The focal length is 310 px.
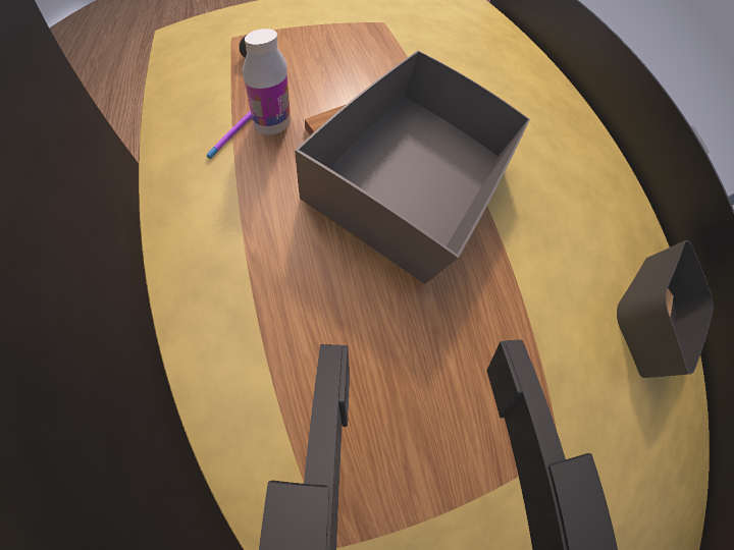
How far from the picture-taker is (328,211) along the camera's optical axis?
287mm

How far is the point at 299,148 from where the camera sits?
0.228 metres

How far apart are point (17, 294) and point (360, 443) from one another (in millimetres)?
437

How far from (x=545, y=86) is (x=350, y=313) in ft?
1.826

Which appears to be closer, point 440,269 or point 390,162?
point 440,269

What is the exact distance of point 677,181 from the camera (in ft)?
1.149

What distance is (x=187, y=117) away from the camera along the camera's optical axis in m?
0.315

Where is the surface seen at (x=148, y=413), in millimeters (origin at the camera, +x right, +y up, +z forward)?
(-399, -252, 427)

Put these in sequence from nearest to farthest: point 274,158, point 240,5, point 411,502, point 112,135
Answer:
point 411,502 < point 274,158 < point 240,5 < point 112,135

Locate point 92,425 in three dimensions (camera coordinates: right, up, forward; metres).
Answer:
(-0.376, -0.206, 0.269)

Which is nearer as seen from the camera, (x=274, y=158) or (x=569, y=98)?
(x=274, y=158)

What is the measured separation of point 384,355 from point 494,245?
0.170 m

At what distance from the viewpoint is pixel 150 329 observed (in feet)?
1.833

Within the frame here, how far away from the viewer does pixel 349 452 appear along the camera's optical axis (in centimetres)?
24.3

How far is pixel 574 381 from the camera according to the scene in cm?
29.1

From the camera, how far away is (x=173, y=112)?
31.5cm

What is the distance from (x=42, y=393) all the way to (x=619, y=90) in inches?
40.91
